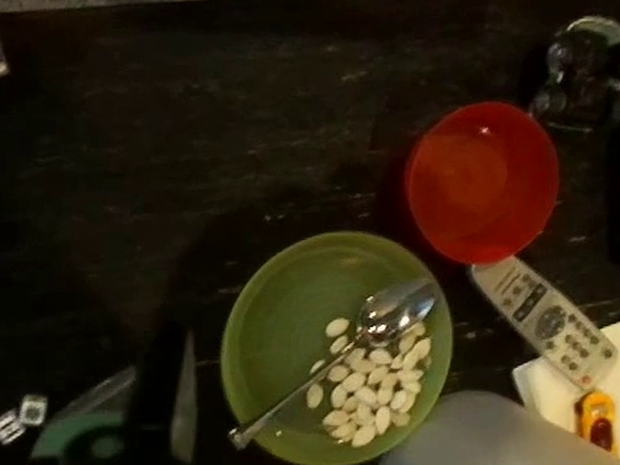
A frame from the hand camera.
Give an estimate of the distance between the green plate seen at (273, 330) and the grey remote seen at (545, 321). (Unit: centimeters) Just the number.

21.9

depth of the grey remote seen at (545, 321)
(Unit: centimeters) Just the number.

72.5

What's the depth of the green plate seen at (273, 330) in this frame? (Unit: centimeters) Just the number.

68.0

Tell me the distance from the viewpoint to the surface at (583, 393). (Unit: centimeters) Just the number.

74.8

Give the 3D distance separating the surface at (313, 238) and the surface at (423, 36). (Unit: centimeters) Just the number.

17.7

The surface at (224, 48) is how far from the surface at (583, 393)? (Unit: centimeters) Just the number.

40.1

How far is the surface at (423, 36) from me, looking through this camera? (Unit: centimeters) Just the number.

69.1

